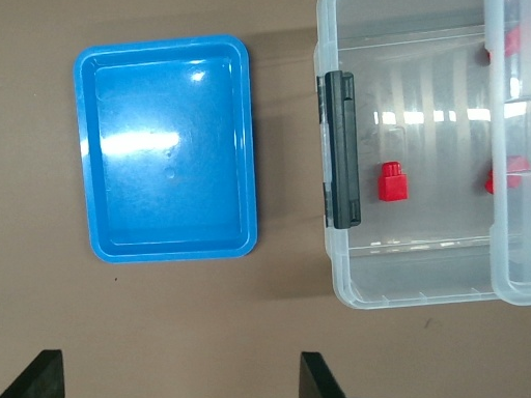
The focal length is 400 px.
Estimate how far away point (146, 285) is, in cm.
67.4
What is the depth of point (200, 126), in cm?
63.2
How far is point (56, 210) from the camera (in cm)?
66.4
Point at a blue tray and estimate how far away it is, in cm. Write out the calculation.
Location: (166, 46)
Edge pixels: (160, 40), (172, 260)
Size in pixels = √((172 − 160)² + (260 − 40)²) = 220 px
Physical size ≈ 33.3 cm
Distance from the camera = focal length × physical size ÷ size in pixels = 400 × 33.3 ÷ 220 = 60.5 cm
